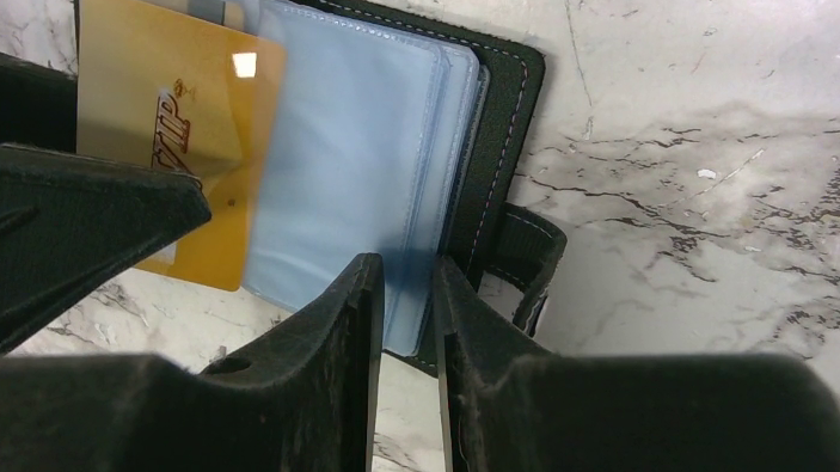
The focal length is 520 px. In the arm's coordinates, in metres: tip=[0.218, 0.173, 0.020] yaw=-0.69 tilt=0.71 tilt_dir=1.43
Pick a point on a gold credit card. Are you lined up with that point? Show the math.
Gold credit card: at (181, 77)
Spot straight below the gripper: (406, 265)
Error right in the image ~ -0.062 m
Error up in the image ~ 0.053 m
Image right, in the arm's axes = (cos(yaw), sin(yaw)) = (cos(-0.69), sin(-0.69)) = (0.771, -0.637)
Image up, in the arm's axes = (-sin(yaw), cos(yaw)) = (0.637, 0.771)
Move = error right * image right + error up * image up = -0.062 * (0.771, -0.637) + 0.053 * (0.637, 0.771) = (-0.014, 0.080) m
New position = tip + move = (0.218, 0.173) + (-0.014, 0.080) = (0.204, 0.253) m
Length of the move = sqrt((-0.014)**2 + 0.080**2) = 0.081 m
Lined up (within 0.02 m)? 0.081 >= 0.02, so no
